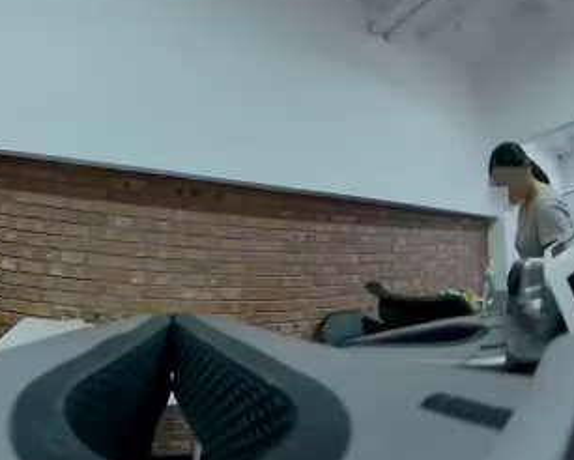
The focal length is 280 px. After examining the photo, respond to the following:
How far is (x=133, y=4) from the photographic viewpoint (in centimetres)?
95.4

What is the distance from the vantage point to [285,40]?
1.455m

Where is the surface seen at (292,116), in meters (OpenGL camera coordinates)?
(0.053, 0.566, -1.411)

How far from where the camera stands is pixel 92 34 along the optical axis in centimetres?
84.0

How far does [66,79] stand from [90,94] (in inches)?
5.17

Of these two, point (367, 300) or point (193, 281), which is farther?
point (367, 300)

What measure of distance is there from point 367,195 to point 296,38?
99.3cm

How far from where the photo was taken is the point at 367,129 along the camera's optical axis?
173.4 cm

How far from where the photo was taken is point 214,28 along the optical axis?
1.197 m

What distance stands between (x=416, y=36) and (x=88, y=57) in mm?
2699

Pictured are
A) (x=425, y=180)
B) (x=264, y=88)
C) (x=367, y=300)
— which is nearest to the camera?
(x=264, y=88)

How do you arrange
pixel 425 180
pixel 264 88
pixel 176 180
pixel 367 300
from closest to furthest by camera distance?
pixel 176 180 → pixel 264 88 → pixel 367 300 → pixel 425 180

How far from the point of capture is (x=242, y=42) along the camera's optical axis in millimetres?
1284

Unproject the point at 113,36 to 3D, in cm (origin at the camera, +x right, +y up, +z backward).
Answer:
(-70.9, 87.1, -89.6)

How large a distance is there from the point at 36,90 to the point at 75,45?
28.5 cm

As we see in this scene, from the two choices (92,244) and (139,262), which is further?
(139,262)

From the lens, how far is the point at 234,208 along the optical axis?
1341 millimetres

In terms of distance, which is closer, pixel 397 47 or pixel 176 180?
pixel 176 180

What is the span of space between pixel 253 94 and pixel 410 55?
1.769m

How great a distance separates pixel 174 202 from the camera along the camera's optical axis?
1.174m

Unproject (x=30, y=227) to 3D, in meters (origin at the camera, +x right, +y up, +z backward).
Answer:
(-0.988, -0.030, -0.810)

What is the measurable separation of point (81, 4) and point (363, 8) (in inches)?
83.74

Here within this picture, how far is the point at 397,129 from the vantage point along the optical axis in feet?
6.296
